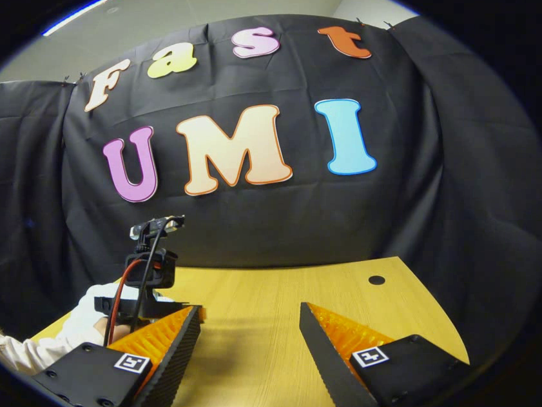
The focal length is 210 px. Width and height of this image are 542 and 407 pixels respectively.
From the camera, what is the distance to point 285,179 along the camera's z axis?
70.1cm

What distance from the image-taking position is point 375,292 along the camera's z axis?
52.5 centimetres

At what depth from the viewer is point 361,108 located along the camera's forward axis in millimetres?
662

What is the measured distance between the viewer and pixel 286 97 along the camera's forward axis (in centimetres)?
70.4

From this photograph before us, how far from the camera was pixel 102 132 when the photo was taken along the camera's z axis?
2.169 ft

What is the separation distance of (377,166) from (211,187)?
2.007 feet

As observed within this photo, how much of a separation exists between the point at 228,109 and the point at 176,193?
421mm

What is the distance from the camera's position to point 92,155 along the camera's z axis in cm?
66.9

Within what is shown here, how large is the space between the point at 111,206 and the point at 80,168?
31.9cm

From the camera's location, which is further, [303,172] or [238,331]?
[303,172]

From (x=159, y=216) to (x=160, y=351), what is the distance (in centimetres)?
75.4

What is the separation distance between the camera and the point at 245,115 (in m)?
0.71

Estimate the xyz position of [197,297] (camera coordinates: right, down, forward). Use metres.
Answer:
(-0.241, 0.354, 0.587)

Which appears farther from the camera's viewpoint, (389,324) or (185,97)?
(185,97)

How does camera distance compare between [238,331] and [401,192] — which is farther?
[401,192]

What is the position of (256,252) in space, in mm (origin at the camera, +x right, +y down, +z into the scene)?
(-51, 208, 747)

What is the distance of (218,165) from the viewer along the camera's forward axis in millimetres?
704

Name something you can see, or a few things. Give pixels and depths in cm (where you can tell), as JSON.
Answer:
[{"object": "white sleeve", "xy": [48, 347]}, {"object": "table", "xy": [273, 292], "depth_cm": 60.3}]
